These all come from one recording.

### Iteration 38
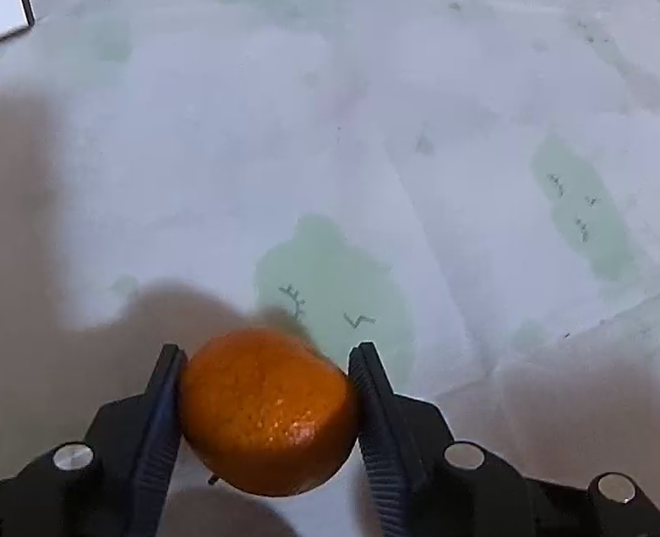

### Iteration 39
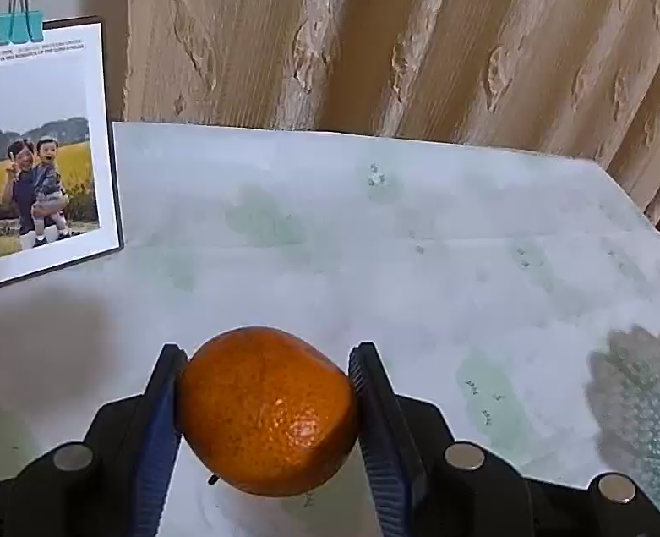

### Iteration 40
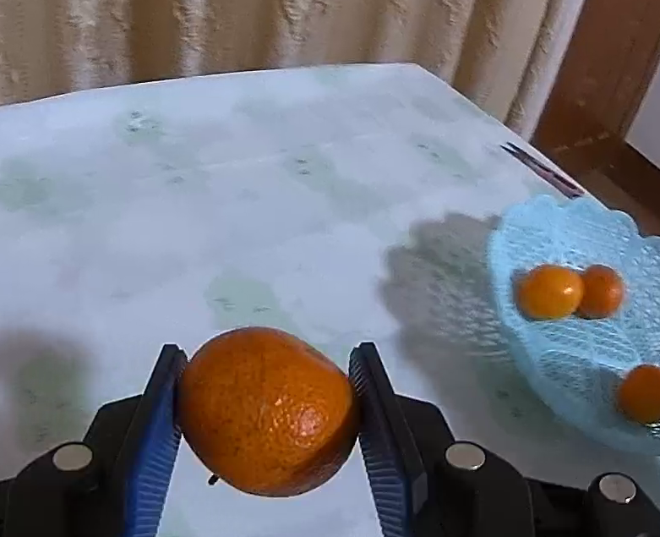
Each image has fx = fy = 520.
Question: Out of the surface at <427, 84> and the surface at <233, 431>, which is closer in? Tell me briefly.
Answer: Going with the surface at <233, 431>.

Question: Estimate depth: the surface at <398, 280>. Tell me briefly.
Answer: The camera is 346 mm from the surface at <398, 280>.

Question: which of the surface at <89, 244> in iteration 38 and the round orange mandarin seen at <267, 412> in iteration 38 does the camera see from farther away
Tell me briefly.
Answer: It would be the surface at <89, 244> in iteration 38.

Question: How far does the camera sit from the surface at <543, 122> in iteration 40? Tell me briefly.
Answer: The depth is 1596 mm.

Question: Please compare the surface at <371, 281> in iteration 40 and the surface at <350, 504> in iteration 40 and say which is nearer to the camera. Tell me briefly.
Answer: That would be the surface at <350, 504> in iteration 40.

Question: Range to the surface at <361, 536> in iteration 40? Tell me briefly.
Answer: Estimated at 219 mm.

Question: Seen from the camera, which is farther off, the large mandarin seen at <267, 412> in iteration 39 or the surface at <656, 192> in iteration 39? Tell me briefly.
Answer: The surface at <656, 192> in iteration 39, it's more distant.

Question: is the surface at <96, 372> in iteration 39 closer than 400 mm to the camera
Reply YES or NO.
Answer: YES

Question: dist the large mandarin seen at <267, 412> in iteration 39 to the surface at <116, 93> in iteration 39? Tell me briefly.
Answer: They're about 555 mm apart.

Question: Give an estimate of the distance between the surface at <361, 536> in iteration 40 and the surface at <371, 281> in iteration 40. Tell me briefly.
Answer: It comes to 167 mm.

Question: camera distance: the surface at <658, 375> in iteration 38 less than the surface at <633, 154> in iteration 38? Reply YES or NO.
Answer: YES

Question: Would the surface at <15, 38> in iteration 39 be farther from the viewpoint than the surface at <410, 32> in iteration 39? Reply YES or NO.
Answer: NO

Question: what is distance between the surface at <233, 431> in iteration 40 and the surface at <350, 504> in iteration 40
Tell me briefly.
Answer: Around 160 mm.

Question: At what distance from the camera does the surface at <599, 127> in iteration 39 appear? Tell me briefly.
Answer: The depth is 866 mm.

